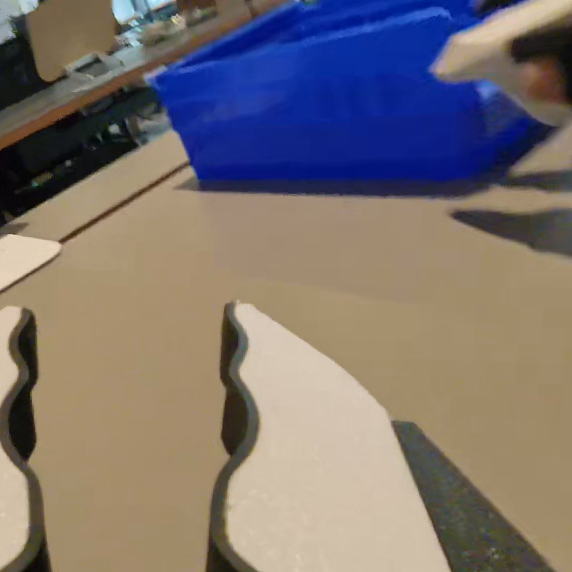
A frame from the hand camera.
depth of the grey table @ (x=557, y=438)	8.9 in
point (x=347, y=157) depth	18.7 in
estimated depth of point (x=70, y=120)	75.4 in
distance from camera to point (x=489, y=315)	11.6 in
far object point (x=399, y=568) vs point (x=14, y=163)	point (x=14, y=163)
